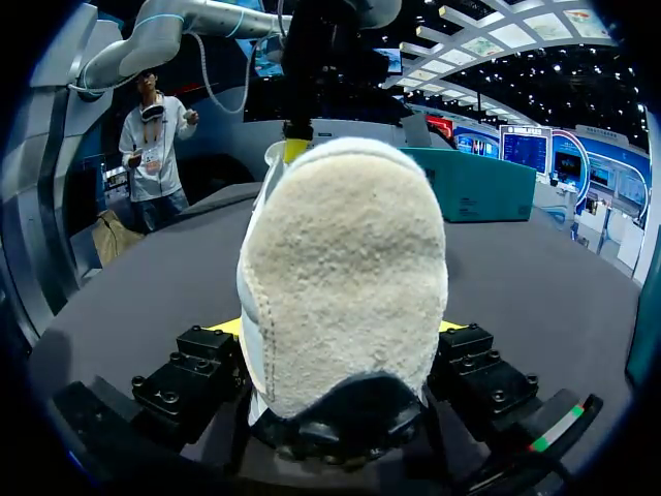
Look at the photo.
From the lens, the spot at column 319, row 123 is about 2.3 m away.
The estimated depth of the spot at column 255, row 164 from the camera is 2.3 m.
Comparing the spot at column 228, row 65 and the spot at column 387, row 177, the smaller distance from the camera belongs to the spot at column 387, row 177.
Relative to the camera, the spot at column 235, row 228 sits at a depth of 0.4 m.
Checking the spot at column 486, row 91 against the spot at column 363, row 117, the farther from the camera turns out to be the spot at column 486, row 91.
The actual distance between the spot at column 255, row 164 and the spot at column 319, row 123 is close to 0.9 m.
